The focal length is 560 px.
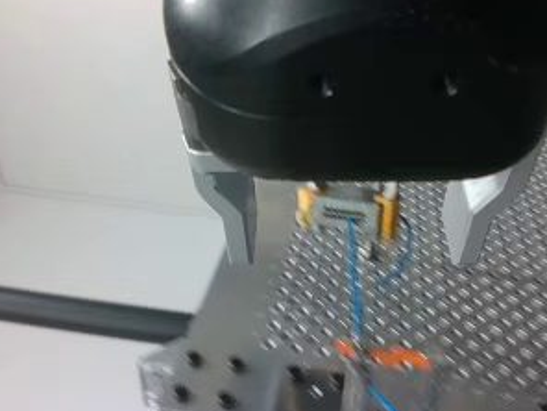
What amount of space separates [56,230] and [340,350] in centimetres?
145.6

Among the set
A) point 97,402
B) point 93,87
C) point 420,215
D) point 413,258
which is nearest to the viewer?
point 413,258

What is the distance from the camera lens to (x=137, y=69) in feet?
5.04

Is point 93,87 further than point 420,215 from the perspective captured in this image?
Yes

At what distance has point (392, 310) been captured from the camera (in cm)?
45.0

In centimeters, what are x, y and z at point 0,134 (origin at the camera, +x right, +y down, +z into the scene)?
(-80.8, -21.1, 174.0)

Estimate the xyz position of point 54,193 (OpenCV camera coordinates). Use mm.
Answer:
(-688, -37, 1827)

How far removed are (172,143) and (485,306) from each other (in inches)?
51.17

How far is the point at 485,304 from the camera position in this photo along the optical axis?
0.46 m

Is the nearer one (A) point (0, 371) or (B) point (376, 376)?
(B) point (376, 376)

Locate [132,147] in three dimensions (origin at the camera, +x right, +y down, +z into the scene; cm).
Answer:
(-41.1, -17.0, 167.7)

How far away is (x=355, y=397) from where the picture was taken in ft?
1.23

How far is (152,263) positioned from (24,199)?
0.54 m

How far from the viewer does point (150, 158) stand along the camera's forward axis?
5.534 ft

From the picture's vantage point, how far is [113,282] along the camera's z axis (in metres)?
1.51

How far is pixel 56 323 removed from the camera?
0.48 metres

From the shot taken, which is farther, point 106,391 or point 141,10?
point 141,10

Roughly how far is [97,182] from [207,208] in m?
0.35

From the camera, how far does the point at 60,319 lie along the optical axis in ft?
1.59

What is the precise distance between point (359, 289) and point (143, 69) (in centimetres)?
122.1

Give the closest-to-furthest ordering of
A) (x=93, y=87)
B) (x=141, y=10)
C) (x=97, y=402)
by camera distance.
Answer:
(x=97, y=402)
(x=141, y=10)
(x=93, y=87)

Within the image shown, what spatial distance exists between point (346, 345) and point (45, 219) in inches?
59.50

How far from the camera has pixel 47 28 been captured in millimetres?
1528
